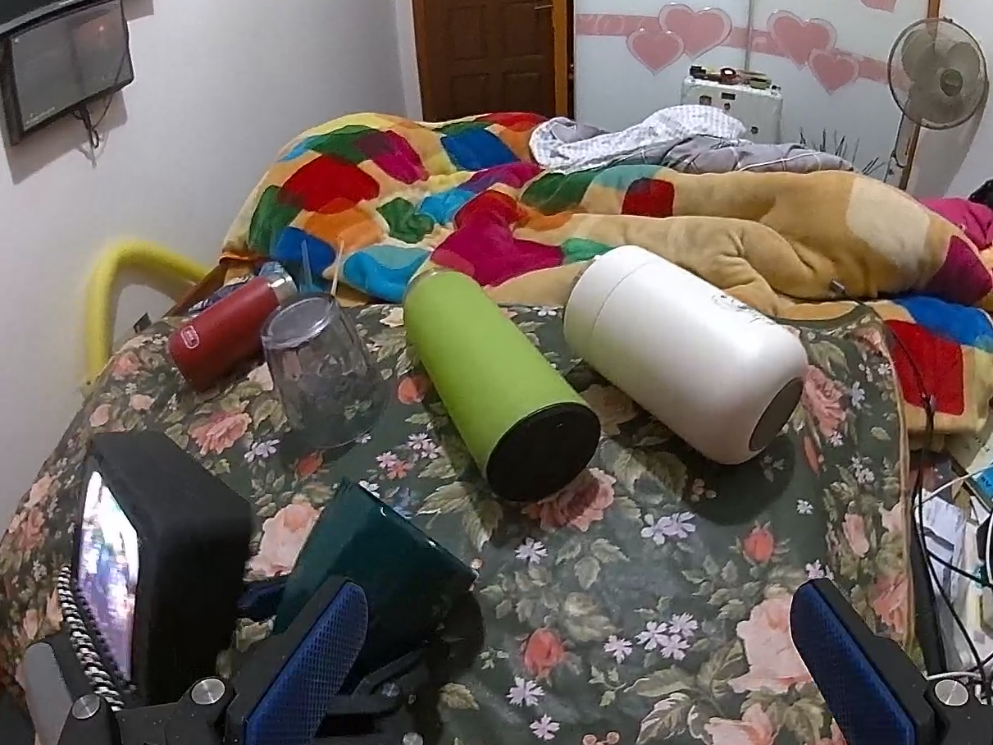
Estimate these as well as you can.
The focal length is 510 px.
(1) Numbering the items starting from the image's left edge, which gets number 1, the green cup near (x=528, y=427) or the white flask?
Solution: the green cup
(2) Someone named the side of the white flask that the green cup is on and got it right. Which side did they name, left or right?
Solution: left
